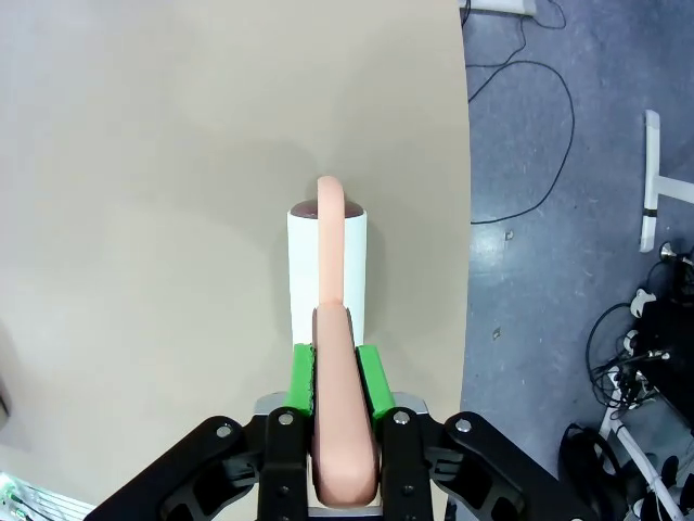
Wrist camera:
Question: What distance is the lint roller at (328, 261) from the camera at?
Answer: 0.185 m

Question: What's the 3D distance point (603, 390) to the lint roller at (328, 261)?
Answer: 1.324 m

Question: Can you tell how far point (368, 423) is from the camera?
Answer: 0.115 m

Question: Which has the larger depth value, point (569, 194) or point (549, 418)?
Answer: Point (549, 418)

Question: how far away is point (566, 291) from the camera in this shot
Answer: 0.991 m

